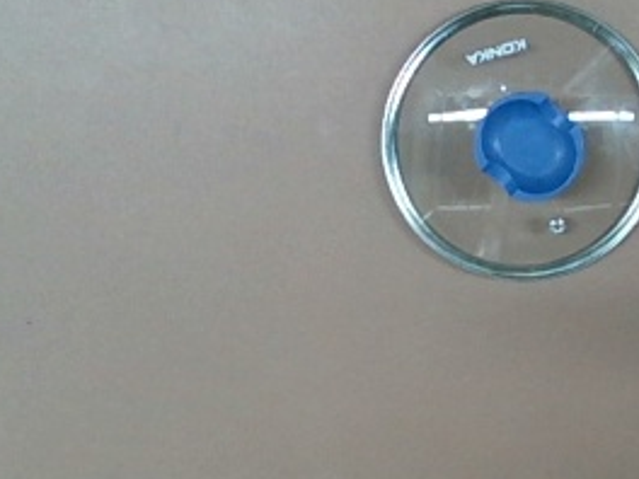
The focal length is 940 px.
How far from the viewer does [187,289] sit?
2.014ft

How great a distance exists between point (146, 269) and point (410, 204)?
17.2 centimetres

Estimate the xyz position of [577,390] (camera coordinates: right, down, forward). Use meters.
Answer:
(0.167, 0.098, 0.592)

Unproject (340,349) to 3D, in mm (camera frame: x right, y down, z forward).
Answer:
(15, 70, 608)

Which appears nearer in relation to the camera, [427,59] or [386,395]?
[427,59]

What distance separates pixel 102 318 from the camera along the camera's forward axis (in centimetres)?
62.4

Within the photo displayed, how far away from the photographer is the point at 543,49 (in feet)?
1.829

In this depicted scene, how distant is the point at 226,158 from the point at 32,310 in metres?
0.160

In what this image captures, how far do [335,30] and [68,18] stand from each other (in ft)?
0.529

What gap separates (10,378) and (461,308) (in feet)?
0.963

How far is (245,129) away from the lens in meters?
0.591

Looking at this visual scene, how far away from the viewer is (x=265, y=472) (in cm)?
62.9

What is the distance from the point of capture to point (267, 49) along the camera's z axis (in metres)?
0.580

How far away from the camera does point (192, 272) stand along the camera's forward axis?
611mm

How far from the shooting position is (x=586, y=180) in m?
0.567

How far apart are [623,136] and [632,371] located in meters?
0.152

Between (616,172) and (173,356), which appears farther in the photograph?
(173,356)

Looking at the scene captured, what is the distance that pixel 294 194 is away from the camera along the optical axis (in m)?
0.594

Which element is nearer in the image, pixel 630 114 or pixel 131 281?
pixel 630 114

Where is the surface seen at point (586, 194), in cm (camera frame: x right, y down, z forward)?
(16.7, -2.8, 56.9)

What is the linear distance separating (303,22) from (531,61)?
0.140m
